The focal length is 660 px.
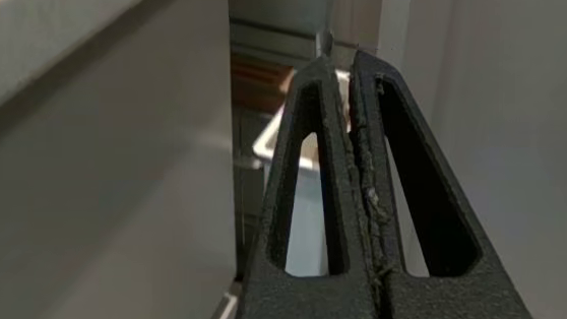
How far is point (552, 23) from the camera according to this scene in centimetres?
76.4

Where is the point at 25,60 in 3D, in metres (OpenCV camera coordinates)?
(-0.102, -0.039, 0.259)

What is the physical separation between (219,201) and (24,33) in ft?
1.13

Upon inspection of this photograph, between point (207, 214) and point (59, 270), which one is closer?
point (59, 270)

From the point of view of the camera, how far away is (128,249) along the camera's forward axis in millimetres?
442

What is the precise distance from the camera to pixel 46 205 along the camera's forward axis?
344 mm

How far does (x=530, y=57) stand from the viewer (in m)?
0.80

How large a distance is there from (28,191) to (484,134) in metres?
0.69

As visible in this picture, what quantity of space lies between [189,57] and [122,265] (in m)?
0.15

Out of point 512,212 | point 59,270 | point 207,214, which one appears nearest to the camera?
point 59,270

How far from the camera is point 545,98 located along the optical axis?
82.6cm

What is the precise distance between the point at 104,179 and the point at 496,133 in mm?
632

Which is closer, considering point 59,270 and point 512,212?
point 59,270

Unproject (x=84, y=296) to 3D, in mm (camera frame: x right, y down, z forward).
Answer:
(-119, 81, 403)

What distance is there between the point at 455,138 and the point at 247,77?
335 mm

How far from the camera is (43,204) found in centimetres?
34.1

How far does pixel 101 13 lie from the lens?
0.30m

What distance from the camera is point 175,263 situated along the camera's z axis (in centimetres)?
52.0

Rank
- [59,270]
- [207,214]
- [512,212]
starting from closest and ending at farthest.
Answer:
[59,270] → [207,214] → [512,212]

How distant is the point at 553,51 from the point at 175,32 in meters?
0.54

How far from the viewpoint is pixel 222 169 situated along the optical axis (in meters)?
0.57

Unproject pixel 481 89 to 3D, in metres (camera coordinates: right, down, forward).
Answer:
(0.257, -0.092, 0.852)

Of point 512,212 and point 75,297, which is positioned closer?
point 75,297
